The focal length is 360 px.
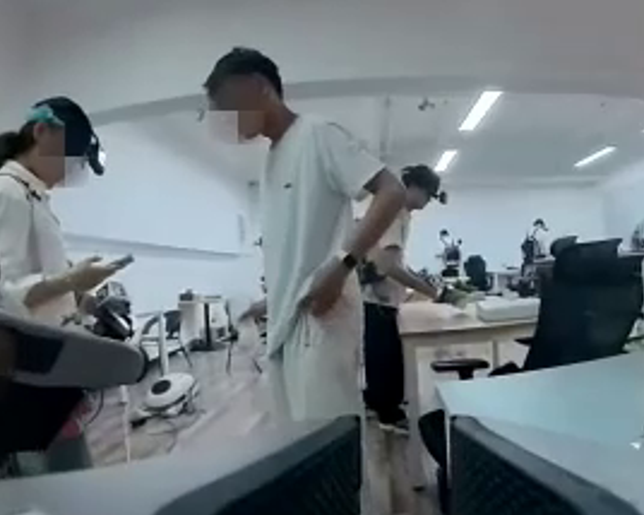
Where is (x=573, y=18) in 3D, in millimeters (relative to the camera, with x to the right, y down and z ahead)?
(1609, -1633, 1741)

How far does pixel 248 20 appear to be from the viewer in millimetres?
2005

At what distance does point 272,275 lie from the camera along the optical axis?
1085mm

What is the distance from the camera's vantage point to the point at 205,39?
6.738 ft

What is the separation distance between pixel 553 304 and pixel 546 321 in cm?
7.6

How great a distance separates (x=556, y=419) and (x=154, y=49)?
272.0 cm

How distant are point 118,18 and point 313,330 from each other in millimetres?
2565

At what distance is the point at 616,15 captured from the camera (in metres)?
1.691

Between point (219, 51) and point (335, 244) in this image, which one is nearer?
point (335, 244)

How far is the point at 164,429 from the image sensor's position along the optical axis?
8.469 feet

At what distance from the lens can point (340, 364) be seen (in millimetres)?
992

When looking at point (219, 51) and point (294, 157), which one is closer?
point (294, 157)

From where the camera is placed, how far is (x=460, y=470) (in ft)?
0.302

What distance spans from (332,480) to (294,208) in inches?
37.48

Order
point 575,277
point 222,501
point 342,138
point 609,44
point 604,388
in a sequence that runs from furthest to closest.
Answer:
point 609,44 > point 575,277 > point 342,138 > point 604,388 > point 222,501

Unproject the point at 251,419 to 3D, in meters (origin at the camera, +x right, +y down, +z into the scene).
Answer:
(-0.581, 1.255, 2.743)

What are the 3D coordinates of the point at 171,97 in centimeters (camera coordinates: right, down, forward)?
(-96.0, -96.8, 212.3)

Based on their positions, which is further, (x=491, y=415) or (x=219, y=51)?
(x=219, y=51)

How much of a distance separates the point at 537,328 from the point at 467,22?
184.4cm

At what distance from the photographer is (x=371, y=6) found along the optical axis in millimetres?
1892

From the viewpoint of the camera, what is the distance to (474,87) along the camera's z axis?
1.964m

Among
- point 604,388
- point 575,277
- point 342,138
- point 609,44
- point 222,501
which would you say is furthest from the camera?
point 609,44

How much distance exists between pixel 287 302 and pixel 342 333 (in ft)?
0.591
